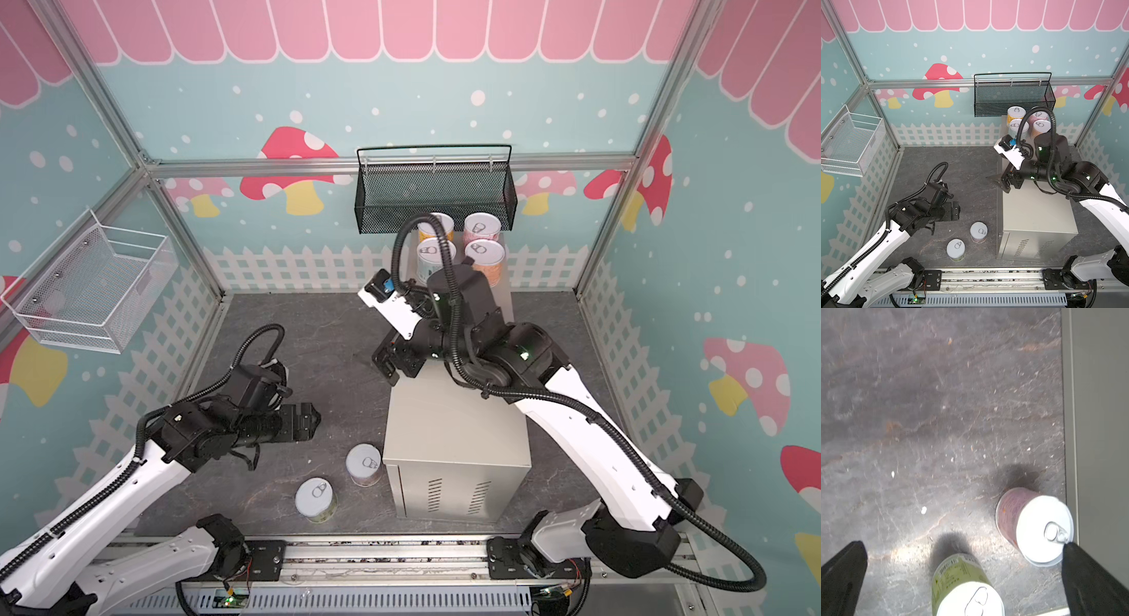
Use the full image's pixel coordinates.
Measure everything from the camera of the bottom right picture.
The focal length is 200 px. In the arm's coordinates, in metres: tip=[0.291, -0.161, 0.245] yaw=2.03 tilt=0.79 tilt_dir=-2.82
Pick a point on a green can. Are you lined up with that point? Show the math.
Green can: at (962, 589)
Going straight down, the gripper lands at: (940, 524)
Error right in the picture ≈ 0.023 m
Error up in the picture ≈ -0.059 m
Picture right, in the arm's axes = (cos(yaw), sin(yaw)) = (cos(2.03), sin(2.03)) = (-0.443, 0.896)
Picture up, in the arm's axes = (-sin(yaw), cos(yaw)) = (-0.896, -0.443)
Move = error right · picture right + error up · picture up = 0.023 · (-0.443, 0.896) + (-0.059) · (-0.896, -0.443) = (0.043, 0.047) m
Goal = tip + move = (0.291, -0.161) + (0.043, 0.047) = (0.334, -0.114) m
Distance to move = √(0.043² + 0.047²) = 0.064 m
Lined up (within 0.02 m)? 0.064 ≥ 0.02, so no
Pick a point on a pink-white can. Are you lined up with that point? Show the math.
Pink-white can: at (1036, 528)
Going straight down, the gripper lands at: (940, 524)
Error right in the picture ≈ 0.105 m
Error up in the picture ≈ 0.000 m
Picture right, in the arm's axes = (cos(yaw), sin(yaw)) = (cos(2.03), sin(2.03)) = (-0.443, 0.896)
Picture up, in the arm's axes = (-sin(yaw), cos(yaw)) = (-0.896, -0.443)
Move = error right · picture right + error up · picture up = 0.105 · (-0.443, 0.896) + 0.000 · (-0.896, -0.443) = (-0.047, 0.094) m
Goal = tip + move = (0.291, -0.161) + (-0.047, 0.094) = (0.244, -0.067) m
Distance to move = √((-0.047)² + 0.094²) = 0.105 m
Lined up (within 0.02 m)? 0.105 ≥ 0.02, so no
